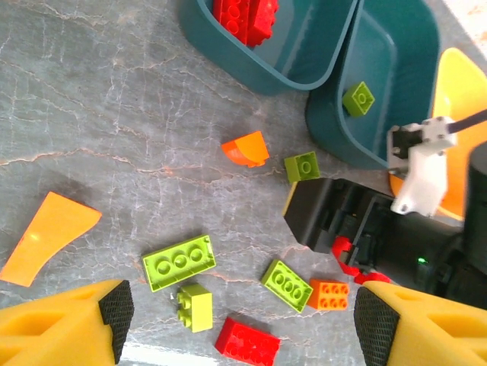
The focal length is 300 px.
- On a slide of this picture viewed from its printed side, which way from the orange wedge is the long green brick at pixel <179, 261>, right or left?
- Right
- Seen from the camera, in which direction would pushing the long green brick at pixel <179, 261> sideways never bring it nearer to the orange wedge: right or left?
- Right
